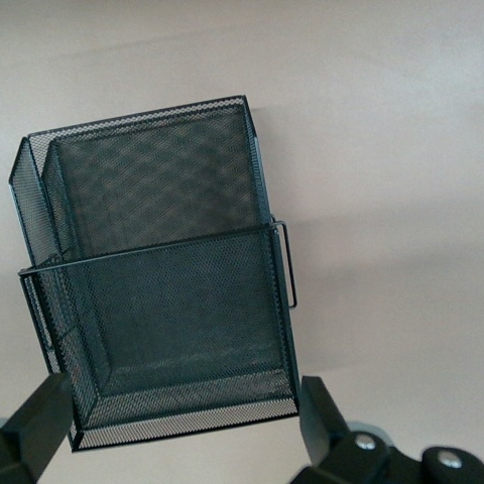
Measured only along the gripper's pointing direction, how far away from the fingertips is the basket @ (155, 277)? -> Along where the gripper points, the separation between its tips and the basket @ (155, 277) is 360 millimeters.
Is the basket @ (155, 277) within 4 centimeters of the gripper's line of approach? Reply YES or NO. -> NO
